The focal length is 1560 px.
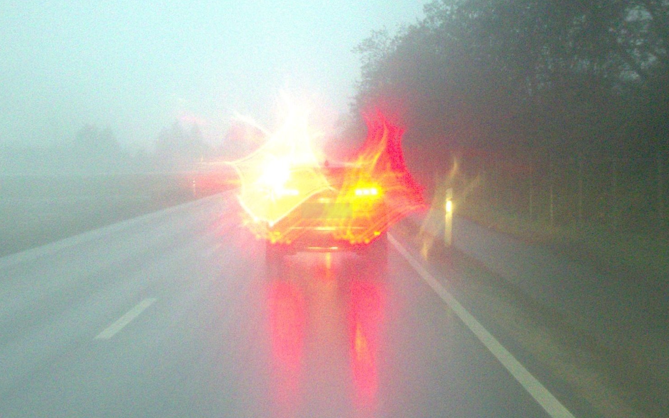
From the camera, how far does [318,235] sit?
21.2 metres

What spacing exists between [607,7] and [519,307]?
17061mm

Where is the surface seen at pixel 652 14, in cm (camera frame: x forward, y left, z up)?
(3034, -620, 377)

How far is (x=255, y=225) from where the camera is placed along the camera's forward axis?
69.5 ft

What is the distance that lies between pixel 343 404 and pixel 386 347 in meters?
0.99

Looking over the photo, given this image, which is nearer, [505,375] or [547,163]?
[505,375]

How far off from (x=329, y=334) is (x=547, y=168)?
33.0 m

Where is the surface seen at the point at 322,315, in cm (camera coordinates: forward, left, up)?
(2118, 16, -144)

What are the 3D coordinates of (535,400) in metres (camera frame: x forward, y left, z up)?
(10.67, -1.38, -1.30)

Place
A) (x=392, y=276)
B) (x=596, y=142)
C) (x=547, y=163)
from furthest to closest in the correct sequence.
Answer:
(x=547, y=163), (x=596, y=142), (x=392, y=276)

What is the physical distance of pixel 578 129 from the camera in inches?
2102

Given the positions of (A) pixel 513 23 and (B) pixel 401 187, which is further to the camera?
(A) pixel 513 23

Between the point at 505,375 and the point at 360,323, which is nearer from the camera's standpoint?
the point at 505,375

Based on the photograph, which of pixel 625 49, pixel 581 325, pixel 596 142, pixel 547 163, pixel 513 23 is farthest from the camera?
pixel 547 163

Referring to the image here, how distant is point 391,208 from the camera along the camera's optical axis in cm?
2115

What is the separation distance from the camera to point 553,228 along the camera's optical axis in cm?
3906

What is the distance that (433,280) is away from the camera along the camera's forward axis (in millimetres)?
21133

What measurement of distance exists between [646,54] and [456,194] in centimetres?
1224

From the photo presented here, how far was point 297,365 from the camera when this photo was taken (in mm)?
21234

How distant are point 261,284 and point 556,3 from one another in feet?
51.5

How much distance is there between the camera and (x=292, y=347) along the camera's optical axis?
69.3 ft

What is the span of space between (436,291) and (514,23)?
1496 cm

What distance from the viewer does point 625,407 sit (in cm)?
1039
